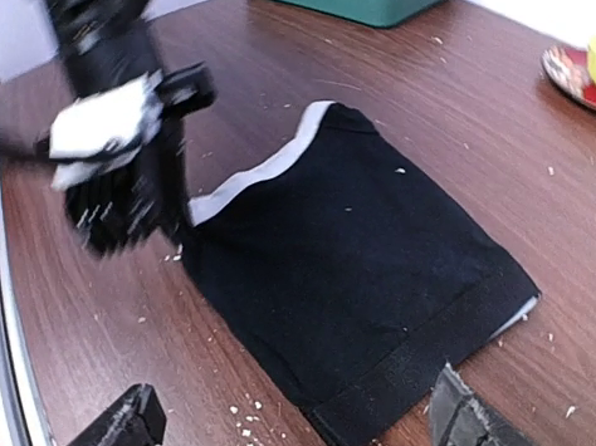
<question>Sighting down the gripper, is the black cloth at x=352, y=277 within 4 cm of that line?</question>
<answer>No</answer>
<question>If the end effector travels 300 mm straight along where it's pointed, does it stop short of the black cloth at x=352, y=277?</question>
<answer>No</answer>
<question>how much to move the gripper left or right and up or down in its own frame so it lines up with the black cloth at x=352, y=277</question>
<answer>3.7 cm to the right, 7.2 cm down</answer>
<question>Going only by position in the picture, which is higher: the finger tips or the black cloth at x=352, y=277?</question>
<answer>The black cloth at x=352, y=277</answer>
